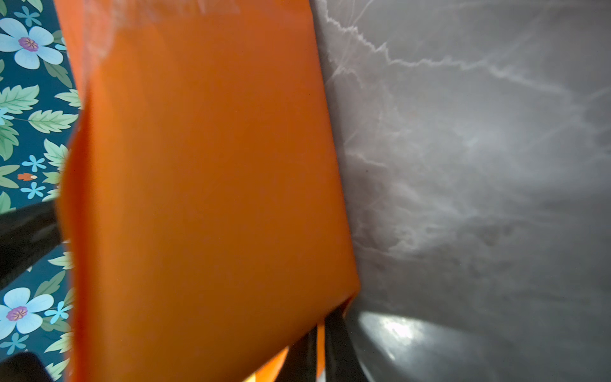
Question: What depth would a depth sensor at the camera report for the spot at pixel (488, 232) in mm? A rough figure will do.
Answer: 60 millimeters

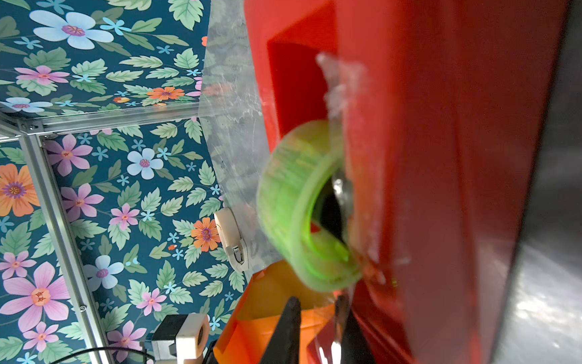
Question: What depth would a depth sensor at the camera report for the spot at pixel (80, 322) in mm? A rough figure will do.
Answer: 644 millimeters

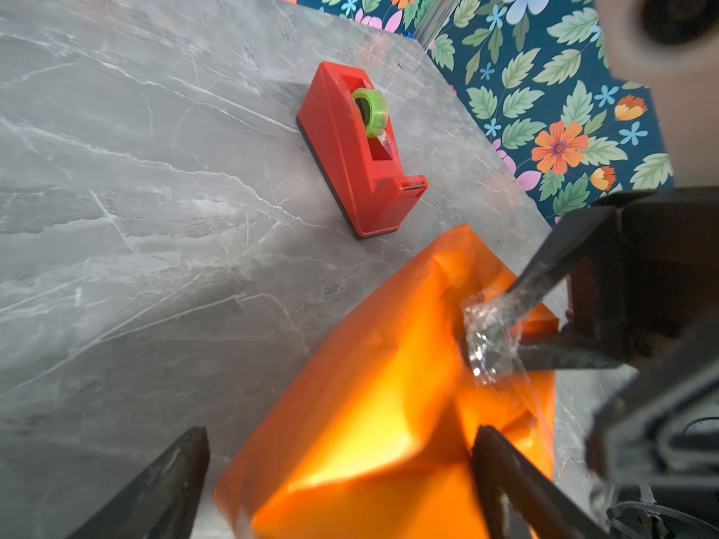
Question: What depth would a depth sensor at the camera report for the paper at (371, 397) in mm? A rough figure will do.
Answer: 87 millimeters

